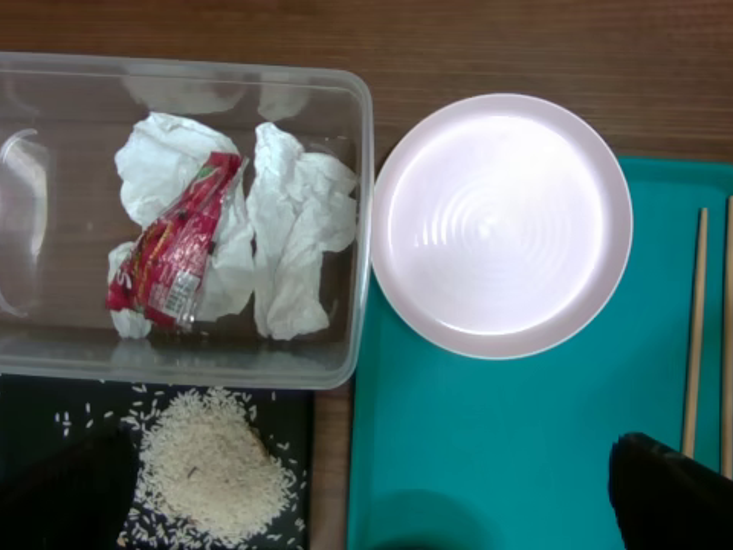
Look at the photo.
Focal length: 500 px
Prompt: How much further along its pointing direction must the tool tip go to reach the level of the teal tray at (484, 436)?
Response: 21.7 centimetres

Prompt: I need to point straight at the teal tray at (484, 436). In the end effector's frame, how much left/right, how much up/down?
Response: Right by 8.4 centimetres; down by 20.5 centimetres

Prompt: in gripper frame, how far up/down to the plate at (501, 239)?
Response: Down by 6.6 centimetres

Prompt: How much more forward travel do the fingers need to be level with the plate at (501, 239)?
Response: 27.6 centimetres

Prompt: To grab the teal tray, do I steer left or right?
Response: Right

